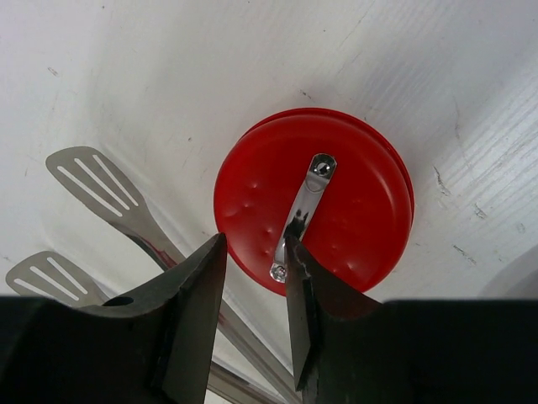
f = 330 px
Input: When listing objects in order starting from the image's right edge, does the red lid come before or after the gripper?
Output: before
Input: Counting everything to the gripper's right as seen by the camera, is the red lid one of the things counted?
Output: yes
